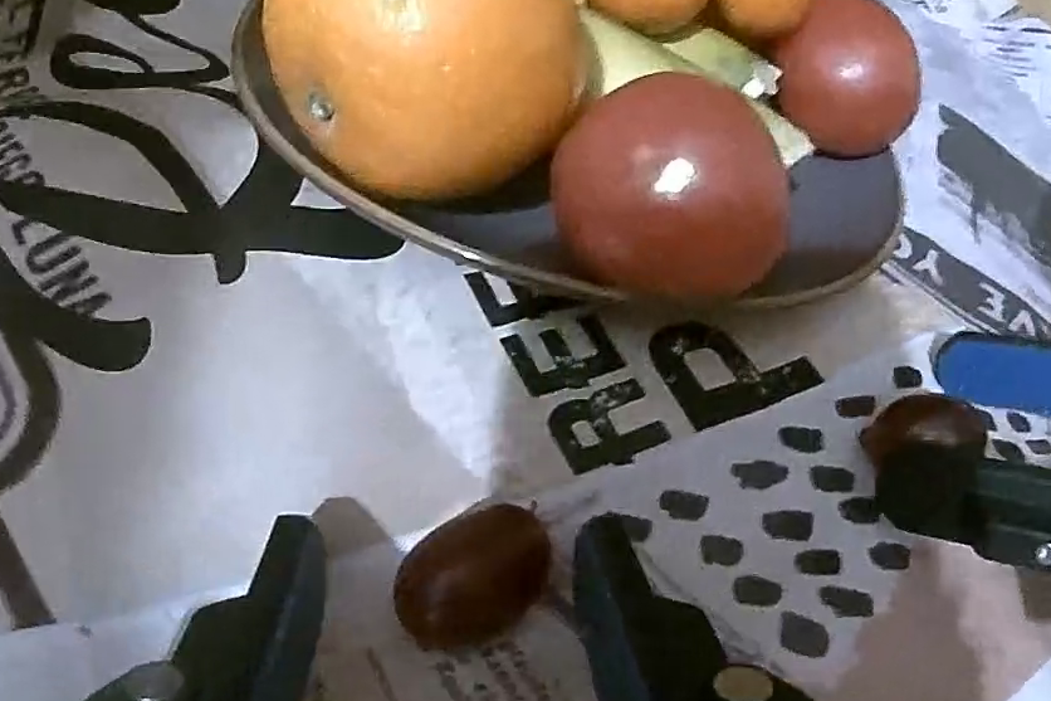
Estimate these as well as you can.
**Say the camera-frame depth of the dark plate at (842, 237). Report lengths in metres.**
0.179 metres.

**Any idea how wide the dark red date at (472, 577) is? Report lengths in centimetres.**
2.8 centimetres.

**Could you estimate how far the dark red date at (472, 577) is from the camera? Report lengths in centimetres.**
11.5 centimetres.

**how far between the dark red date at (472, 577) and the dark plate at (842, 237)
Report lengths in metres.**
0.132 metres.

